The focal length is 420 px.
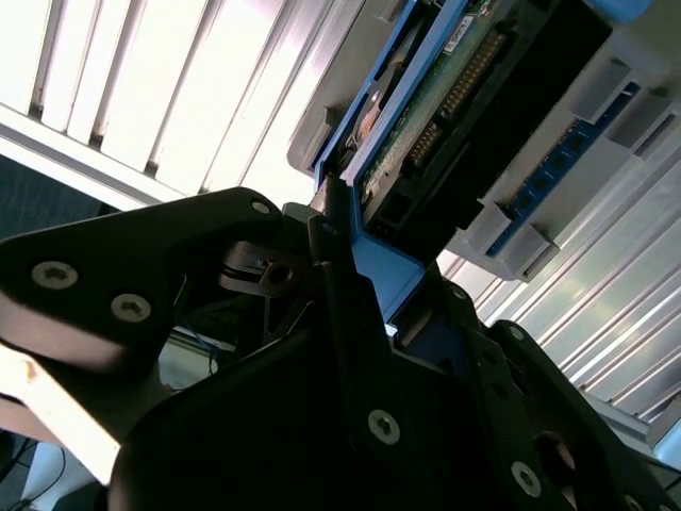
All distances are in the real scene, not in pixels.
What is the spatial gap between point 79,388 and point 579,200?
0.33m

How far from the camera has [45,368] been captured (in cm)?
6.4

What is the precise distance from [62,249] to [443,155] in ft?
0.29

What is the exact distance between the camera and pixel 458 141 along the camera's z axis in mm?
110

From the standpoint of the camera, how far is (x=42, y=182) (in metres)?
1.18

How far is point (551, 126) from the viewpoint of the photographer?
0.28m

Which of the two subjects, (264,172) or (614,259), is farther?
(614,259)

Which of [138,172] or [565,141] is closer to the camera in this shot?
[565,141]

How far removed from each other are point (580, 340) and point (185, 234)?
1.300 feet

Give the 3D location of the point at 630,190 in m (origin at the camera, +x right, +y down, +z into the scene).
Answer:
(0.216, -0.047, 0.309)

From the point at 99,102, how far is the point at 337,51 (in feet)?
0.53

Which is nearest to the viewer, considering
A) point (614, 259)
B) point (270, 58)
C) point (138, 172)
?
point (270, 58)

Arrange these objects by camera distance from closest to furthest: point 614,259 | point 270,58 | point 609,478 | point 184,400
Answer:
point 184,400 → point 609,478 → point 270,58 → point 614,259

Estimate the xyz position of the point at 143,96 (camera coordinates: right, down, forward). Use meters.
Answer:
(-0.129, -0.103, 0.275)

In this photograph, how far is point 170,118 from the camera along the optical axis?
0.929ft

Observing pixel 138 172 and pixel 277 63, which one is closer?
pixel 277 63

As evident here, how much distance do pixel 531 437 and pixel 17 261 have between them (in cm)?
9.4

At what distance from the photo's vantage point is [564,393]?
10.1 cm

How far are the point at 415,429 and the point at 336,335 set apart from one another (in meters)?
0.02

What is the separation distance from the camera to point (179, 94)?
10.84 inches

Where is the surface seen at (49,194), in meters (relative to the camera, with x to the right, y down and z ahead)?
(-0.833, -0.169, 1.198)

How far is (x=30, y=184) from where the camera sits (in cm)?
118.3

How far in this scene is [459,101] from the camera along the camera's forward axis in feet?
0.35
